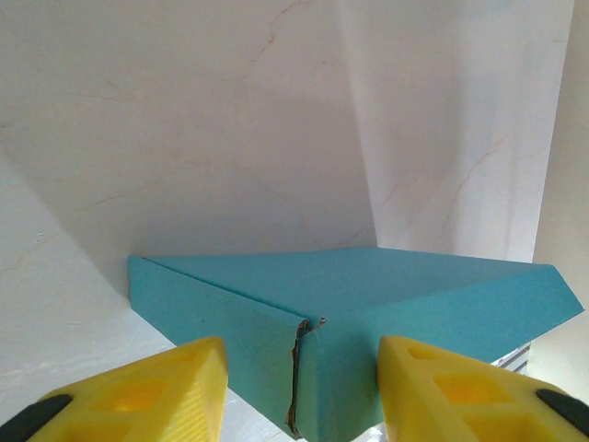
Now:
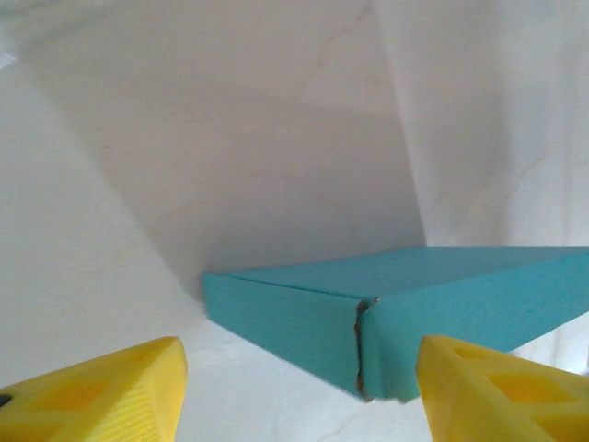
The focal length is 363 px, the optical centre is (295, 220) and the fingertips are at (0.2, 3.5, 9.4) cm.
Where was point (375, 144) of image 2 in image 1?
[328, 132]
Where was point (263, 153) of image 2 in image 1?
[205, 138]
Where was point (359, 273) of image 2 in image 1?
[306, 280]
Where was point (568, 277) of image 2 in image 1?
[516, 300]
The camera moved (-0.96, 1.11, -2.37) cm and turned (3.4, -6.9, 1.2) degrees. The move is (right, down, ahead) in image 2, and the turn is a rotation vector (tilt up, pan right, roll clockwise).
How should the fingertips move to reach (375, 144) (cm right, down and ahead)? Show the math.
Match in image 1: (328, 132)
Lens distortion: small
Without the rotation = (328, 132) rotated by (-3.4, 6.9, -1.2) degrees = (370, 152)
Shift in y = 152 − 144 = 8 px, too small to triangulate
Estimated depth ≈ 27.5 cm
Right of the camera = (x − centre x) × depth ÷ focal length = (375 − 295) × 27.5 ÷ 363 = 6.1 cm
Down from the camera = (y − centre y) × depth ÷ focal length = (144 − 220) × 27.5 ÷ 363 = -5.8 cm
Offset = (right, down, depth) − fingertips = (6.1, -5.8, 27.5) − (0.2, 3.5, 9.4) = (5.9, -9.3, 18.1) cm
Would the fingertips close on that exact spot? no
